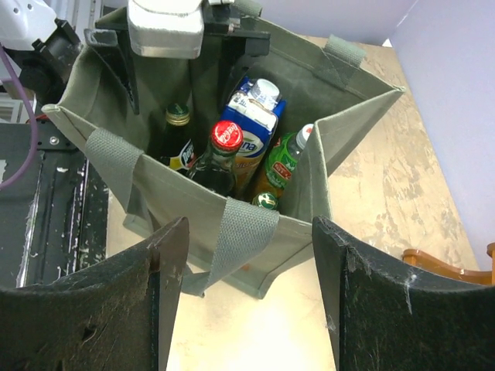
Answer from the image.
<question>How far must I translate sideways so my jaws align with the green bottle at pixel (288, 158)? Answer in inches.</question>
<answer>1.8 inches right</answer>
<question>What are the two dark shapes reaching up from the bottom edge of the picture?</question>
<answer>Gripper fingers</answer>
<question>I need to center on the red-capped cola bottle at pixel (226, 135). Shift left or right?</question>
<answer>left</answer>
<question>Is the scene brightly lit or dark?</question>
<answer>Brightly lit</answer>
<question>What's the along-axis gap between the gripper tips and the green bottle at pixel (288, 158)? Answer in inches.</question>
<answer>7.3 inches</answer>
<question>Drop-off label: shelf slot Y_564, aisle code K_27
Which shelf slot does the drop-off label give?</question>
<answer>The label gives shelf slot Y_564.</answer>
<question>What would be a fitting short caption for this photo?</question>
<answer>Bottles and a carton in a shopping bag</answer>
